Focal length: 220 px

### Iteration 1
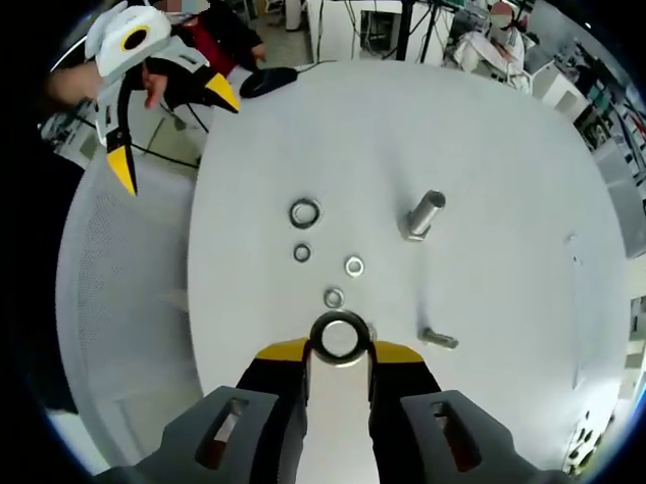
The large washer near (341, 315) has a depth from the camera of 0.126 metres.
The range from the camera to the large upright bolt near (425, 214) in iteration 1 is 0.163 metres.
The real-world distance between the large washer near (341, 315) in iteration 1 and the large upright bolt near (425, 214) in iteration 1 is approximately 0.105 metres.

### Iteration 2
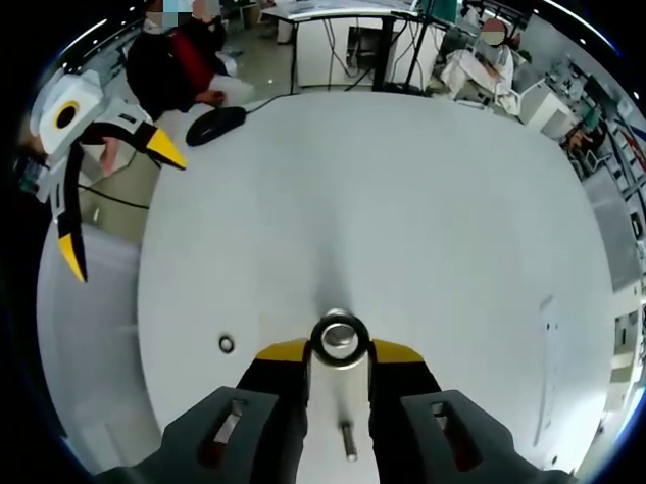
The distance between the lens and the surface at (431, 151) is 0.282 metres.
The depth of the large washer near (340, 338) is 0.131 metres.
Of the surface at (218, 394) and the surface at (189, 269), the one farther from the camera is the surface at (189, 269).
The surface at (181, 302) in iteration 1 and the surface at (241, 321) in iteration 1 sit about 0.093 metres from each other.

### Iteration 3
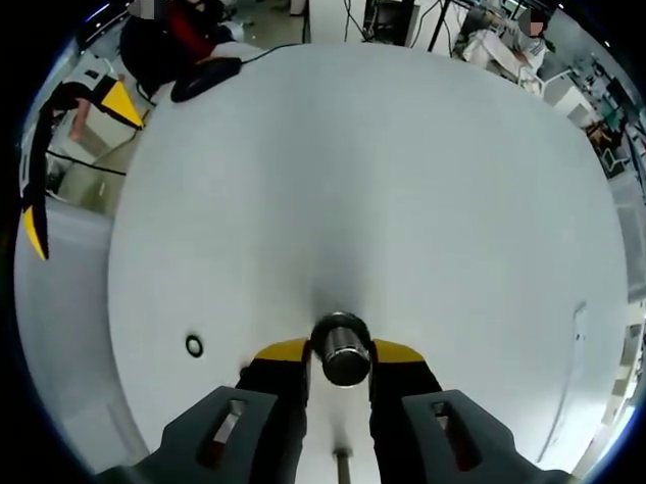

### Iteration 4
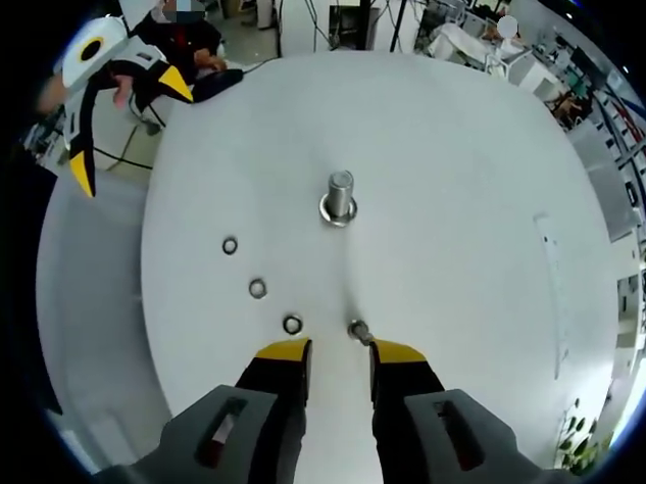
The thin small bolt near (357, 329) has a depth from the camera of 0.184 metres.

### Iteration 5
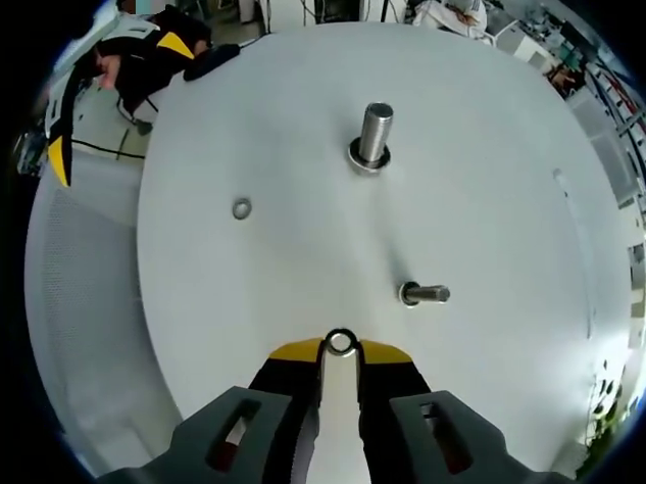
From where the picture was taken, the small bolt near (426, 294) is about 0.116 metres away.
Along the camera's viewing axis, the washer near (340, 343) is 0.120 metres out.
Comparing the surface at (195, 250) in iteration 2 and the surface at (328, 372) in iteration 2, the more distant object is the surface at (195, 250) in iteration 2.

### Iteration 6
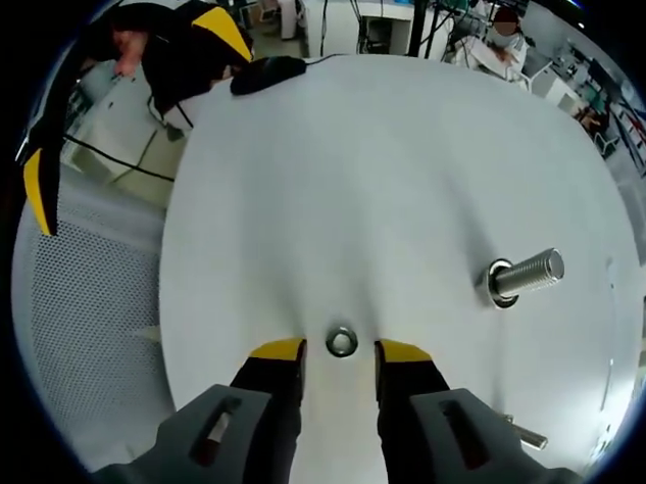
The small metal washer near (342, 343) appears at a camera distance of 0.120 metres.
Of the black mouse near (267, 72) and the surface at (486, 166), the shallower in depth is the surface at (486, 166).
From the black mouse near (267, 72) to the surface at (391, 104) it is 0.164 metres.
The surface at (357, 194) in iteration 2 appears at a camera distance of 0.251 metres.
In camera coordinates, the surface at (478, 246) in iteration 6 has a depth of 0.134 metres.
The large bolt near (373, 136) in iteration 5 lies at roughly 0.135 metres from the camera.
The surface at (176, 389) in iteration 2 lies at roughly 0.166 metres from the camera.
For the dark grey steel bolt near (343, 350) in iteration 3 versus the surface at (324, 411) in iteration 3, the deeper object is the surface at (324, 411) in iteration 3.
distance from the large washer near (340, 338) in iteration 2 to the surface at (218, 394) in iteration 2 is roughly 0.091 metres
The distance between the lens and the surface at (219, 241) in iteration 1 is 0.231 metres.
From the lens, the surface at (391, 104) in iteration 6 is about 0.196 metres away.
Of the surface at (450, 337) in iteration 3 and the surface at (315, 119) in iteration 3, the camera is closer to the surface at (450, 337) in iteration 3.
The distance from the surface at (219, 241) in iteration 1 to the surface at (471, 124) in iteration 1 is 0.416 metres.
